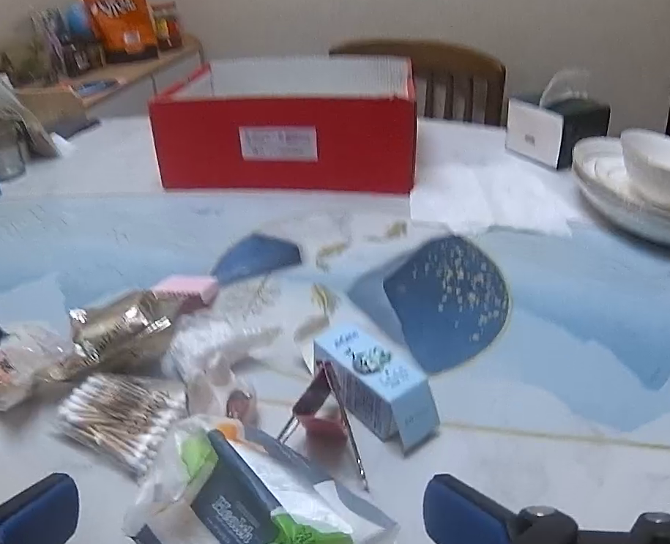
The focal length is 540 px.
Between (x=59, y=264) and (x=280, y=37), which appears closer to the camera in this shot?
(x=59, y=264)

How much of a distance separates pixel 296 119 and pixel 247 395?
1.094 ft

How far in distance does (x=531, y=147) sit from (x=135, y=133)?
23.29 inches

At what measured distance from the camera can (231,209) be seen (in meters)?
0.560

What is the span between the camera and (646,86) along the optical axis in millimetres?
1240

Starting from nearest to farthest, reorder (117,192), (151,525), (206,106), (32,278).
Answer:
(151,525) < (32,278) < (206,106) < (117,192)

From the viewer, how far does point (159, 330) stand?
13.12 inches

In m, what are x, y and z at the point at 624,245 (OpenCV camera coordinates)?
(0.298, -0.036, 0.505)

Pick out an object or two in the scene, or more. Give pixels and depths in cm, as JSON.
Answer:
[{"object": "light blue carton", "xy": [376, 383], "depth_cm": 30.1}, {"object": "tissue box", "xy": [555, 127], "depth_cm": 63.2}]

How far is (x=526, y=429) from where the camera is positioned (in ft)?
1.023

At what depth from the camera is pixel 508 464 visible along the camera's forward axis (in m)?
0.289

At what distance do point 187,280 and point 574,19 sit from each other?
1.263m

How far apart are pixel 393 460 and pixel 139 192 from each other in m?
0.459

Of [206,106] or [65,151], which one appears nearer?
[206,106]

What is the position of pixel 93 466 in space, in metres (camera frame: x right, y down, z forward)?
(-0.140, 0.112, 0.282)

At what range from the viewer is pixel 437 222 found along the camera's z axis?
53.0cm

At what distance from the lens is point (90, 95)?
3.190 feet

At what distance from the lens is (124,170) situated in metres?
0.676
